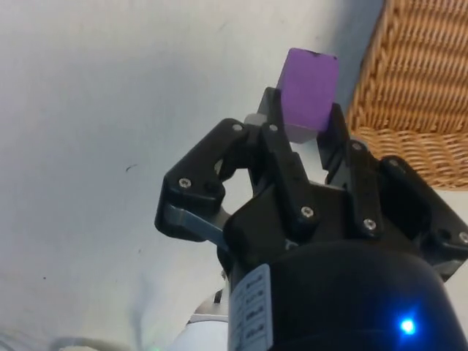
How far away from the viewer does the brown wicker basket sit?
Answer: roughly 0.410 m
